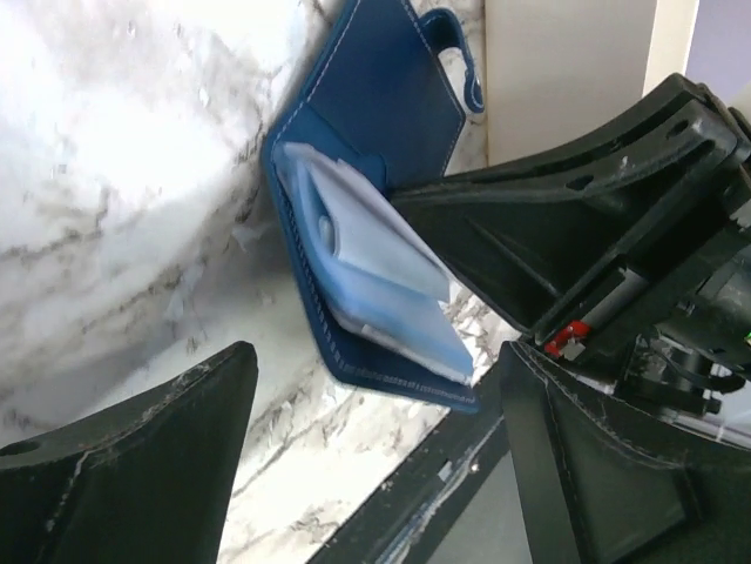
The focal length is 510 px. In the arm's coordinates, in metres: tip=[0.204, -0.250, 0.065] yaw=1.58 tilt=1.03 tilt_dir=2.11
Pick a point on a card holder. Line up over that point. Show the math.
Card holder: pixel (388, 106)
Spot straight below the gripper: (379, 352)
Error right in the image: about 0.069 m
Error up in the image: about 0.061 m
Image right, in the arm's axes = (cos(yaw), sin(yaw)) = (cos(1.58), sin(1.58)) = (-0.009, 1.000)
Image up, in the arm's axes = (-sin(yaw), cos(yaw)) = (-1.000, -0.009)
Move = error right * image right + error up * image up = 0.069 * (-0.009, 1.000) + 0.061 * (-1.000, -0.009) = (-0.062, 0.068) m
Goal = tip + move = (0.204, -0.250) + (-0.062, 0.068) = (0.142, -0.182) m
Length of the move = sqrt((-0.062)^2 + 0.068^2) = 0.092 m
Already lined up (within 0.02 m)? 0.092 >= 0.02, so no
